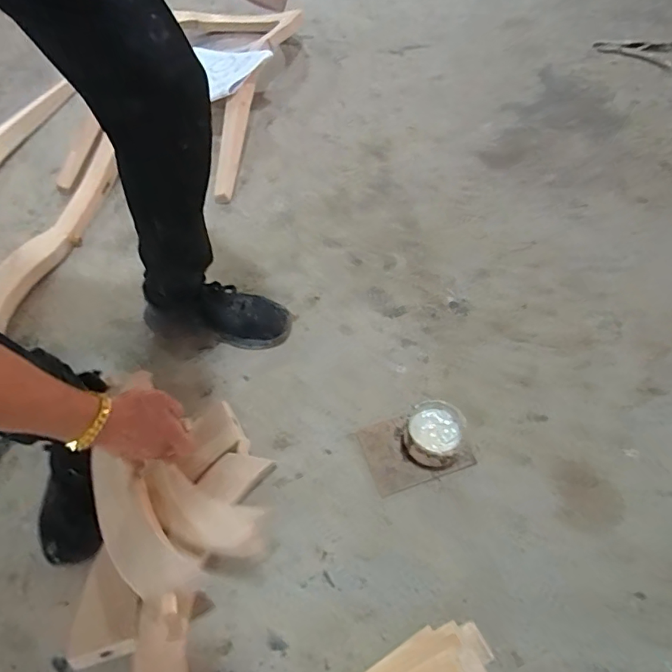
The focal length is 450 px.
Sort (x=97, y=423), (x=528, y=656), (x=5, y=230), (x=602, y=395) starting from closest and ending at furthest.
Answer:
(x=97, y=423) → (x=528, y=656) → (x=602, y=395) → (x=5, y=230)

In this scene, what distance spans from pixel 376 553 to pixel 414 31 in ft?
5.590

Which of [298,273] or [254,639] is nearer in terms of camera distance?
[254,639]

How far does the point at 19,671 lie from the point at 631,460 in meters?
0.815

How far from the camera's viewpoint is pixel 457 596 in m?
0.541

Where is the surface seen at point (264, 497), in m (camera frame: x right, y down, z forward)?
(-0.099, 0.224, 0.624)

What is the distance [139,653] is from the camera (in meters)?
0.503

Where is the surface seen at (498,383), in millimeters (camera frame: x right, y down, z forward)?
(256, 75, 707)

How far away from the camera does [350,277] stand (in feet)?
2.834

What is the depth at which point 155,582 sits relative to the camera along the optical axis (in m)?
0.471

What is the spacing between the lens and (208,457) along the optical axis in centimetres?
62.3

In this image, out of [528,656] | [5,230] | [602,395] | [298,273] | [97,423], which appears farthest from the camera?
[5,230]

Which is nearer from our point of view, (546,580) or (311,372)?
(546,580)

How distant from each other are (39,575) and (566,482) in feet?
2.321

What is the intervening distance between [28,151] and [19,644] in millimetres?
1111

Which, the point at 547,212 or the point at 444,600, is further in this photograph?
the point at 547,212

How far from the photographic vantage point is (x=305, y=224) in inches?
37.58

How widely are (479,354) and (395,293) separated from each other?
0.616ft

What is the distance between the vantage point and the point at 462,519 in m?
0.594

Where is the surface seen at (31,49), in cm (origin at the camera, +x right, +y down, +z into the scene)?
(-103.4, -97.1, 152.6)

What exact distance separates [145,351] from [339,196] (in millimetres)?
529

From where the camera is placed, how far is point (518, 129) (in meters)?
1.186

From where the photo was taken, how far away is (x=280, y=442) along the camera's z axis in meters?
0.669
